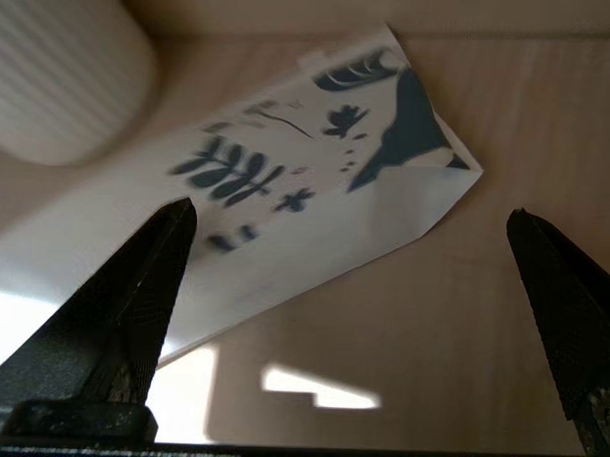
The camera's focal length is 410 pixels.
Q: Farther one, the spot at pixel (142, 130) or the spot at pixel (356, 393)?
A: The spot at pixel (142, 130).
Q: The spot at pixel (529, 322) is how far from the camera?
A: 12.2 cm.
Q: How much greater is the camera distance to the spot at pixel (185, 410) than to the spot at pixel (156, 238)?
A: 4.5 cm.
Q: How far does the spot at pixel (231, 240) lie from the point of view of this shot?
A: 16.5 cm.
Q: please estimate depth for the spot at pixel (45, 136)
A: 18.8 cm.
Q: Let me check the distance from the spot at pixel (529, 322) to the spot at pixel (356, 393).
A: 5.7 cm.
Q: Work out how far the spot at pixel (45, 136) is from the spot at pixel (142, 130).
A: 4.1 cm.
